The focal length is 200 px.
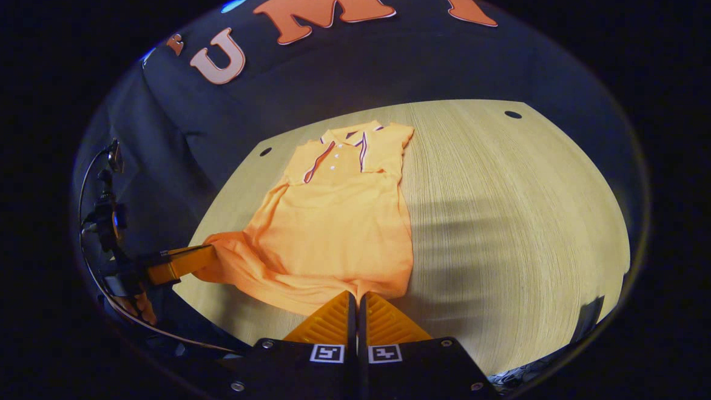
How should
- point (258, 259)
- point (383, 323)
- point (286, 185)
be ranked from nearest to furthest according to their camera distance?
point (383, 323) → point (258, 259) → point (286, 185)

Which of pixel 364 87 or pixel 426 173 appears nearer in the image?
pixel 426 173

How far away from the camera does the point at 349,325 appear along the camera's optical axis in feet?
0.30

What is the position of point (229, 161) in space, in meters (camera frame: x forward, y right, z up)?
(0.697, -0.539, 0.198)

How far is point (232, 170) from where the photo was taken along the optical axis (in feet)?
2.41

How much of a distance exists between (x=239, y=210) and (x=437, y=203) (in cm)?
42.5

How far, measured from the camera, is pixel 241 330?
19.2 cm

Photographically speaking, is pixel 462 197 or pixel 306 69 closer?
pixel 462 197

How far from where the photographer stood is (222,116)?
554 millimetres

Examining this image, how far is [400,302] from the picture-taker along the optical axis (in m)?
0.18

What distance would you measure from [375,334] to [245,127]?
834mm

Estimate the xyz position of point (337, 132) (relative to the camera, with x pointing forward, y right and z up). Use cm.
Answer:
(52.2, -5.0, 21.7)

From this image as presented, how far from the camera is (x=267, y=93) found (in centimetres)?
54.9

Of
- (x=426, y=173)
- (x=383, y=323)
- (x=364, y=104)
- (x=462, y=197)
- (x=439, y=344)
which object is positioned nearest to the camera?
(x=439, y=344)

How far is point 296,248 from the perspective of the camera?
0.27 meters

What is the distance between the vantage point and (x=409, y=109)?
529mm

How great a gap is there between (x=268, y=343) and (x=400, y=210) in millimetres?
243

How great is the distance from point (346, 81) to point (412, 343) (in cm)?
67.2

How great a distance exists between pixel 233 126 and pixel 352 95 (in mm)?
476

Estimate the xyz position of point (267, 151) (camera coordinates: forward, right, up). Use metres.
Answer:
(0.638, -0.317, 0.203)

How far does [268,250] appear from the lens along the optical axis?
0.936 feet

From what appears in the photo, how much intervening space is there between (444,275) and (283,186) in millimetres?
351
